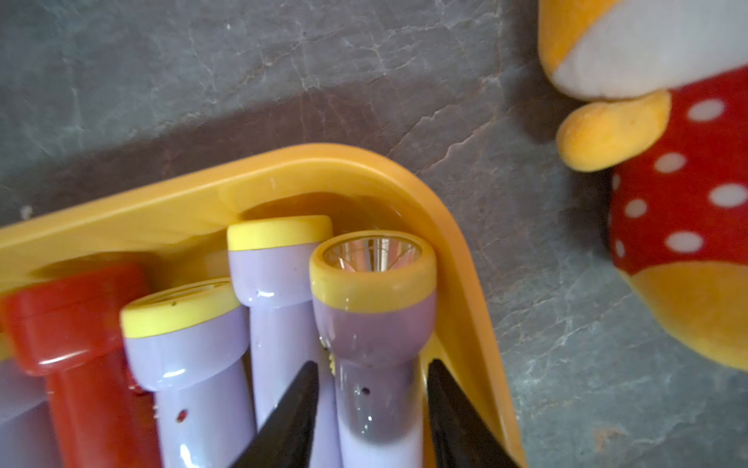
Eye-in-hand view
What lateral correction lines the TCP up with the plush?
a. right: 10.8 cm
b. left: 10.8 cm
a. right: 10.8 cm
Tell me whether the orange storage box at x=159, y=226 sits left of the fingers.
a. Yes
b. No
a. Yes
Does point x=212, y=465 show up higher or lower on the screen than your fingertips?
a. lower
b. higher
a. lower
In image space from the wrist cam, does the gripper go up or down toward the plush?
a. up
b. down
a. up
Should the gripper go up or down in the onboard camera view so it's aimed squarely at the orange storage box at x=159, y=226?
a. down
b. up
b. up
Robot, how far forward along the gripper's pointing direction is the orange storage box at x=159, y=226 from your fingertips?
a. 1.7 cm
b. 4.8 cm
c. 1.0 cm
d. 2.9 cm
d. 2.9 cm
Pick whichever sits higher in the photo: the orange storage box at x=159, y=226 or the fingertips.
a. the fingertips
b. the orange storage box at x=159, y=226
b. the orange storage box at x=159, y=226
